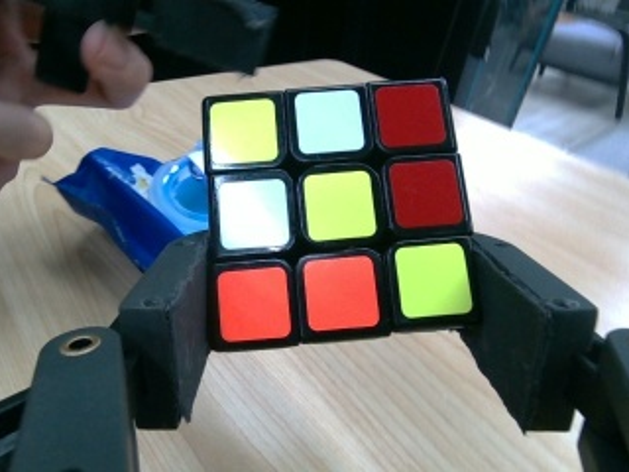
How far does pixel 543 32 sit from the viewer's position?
1716mm

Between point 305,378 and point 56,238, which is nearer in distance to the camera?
point 305,378

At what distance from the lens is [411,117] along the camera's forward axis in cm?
10.6

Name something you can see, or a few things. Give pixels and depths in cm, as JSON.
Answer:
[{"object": "cube", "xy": [339, 211], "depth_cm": 9.8}]

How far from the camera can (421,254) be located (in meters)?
0.094

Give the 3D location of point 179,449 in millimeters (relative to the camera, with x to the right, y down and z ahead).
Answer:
(-54, 86, 169)

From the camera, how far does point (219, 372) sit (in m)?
0.200

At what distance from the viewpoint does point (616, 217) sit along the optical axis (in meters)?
0.370

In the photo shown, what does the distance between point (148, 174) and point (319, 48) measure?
132.5 centimetres

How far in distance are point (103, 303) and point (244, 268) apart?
165 mm

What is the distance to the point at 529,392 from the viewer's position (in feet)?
0.241

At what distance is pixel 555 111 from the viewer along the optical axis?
2773 mm

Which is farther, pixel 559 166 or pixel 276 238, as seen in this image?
pixel 559 166

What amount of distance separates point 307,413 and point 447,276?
12.3 cm

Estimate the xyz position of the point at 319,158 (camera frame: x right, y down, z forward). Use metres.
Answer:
(0.001, -0.019, 0.103)

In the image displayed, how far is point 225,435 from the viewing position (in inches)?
6.92

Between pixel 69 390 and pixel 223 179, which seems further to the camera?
pixel 223 179
